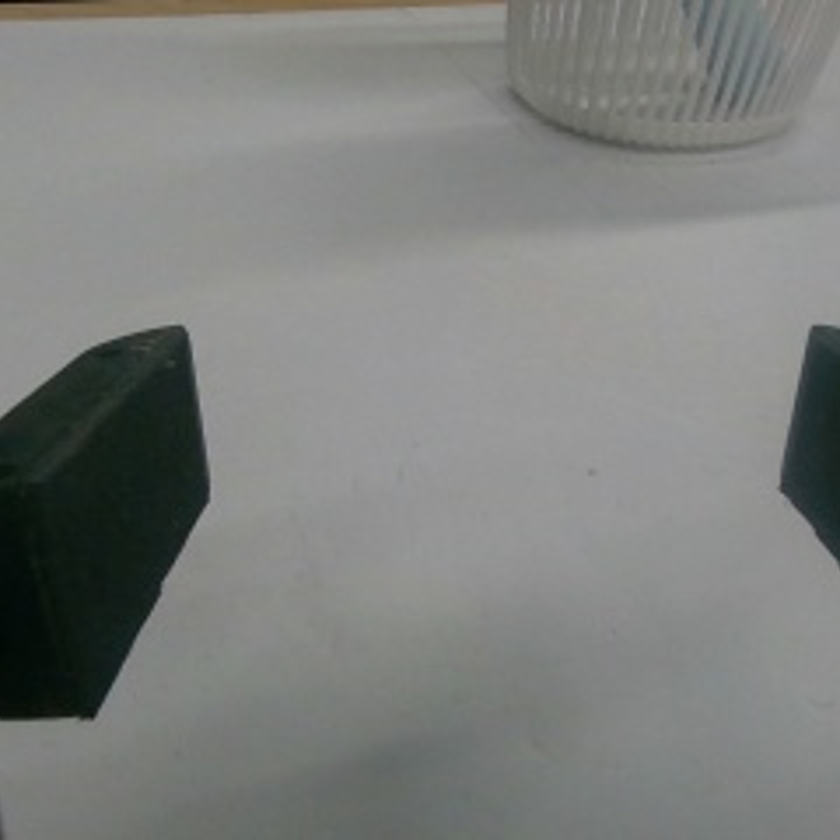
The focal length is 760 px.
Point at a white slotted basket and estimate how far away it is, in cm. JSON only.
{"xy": [670, 75], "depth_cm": 26.8}
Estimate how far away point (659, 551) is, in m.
0.153
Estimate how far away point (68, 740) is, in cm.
11.6
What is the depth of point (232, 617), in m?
0.133
